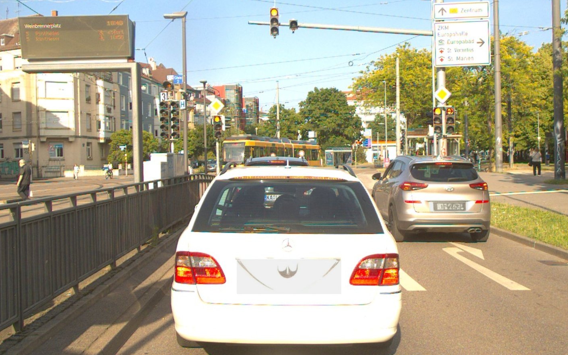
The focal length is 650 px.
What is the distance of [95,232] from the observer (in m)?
7.05

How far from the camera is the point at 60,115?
75.7 metres

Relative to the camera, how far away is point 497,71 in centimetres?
4471

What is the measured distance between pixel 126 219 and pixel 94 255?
149 centimetres

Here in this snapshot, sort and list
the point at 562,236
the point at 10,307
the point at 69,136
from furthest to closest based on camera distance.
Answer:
the point at 69,136
the point at 562,236
the point at 10,307

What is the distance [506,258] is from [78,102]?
7327 cm

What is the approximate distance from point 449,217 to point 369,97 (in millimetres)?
60230

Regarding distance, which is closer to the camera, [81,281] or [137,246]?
[81,281]

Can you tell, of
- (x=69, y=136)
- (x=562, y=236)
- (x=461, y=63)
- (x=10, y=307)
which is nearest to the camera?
(x=10, y=307)

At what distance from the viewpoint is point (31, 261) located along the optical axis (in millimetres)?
5161

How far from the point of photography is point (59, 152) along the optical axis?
78.1 meters

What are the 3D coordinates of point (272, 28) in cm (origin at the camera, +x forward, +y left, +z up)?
(2021, 35, 446)

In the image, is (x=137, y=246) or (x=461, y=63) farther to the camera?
(x=461, y=63)

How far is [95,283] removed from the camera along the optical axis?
7042mm

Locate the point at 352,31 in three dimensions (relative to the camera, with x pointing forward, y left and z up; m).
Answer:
(20.75, -2.20, 4.49)

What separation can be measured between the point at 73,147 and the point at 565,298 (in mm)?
75439

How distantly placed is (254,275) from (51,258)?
2.32 meters

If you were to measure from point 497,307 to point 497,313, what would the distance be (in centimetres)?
26

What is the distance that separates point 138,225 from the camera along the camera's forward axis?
9.17m

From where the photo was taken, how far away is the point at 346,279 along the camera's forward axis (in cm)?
440

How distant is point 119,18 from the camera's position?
383 inches

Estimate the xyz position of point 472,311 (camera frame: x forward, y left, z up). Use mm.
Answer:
(6762, -1974, -1336)
